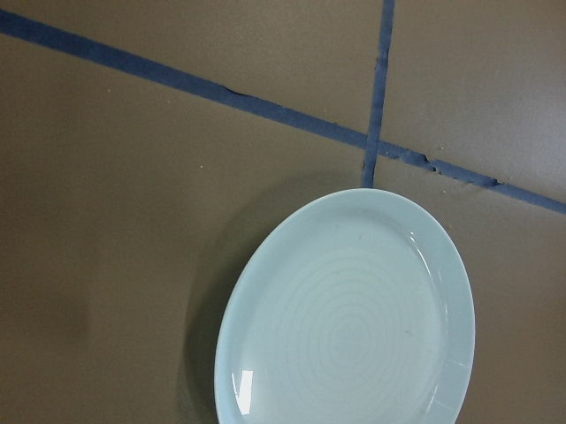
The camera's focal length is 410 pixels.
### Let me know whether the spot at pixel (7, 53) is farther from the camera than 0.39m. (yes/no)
no

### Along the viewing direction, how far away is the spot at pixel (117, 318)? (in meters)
0.192

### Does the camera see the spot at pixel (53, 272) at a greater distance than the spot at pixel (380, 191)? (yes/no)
no

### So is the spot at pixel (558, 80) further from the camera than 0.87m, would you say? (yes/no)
no

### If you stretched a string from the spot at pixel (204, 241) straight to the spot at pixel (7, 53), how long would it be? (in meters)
0.118

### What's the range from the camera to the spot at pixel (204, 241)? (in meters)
0.212

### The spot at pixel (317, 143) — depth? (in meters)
0.247

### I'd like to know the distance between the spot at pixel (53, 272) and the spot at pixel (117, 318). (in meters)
0.035

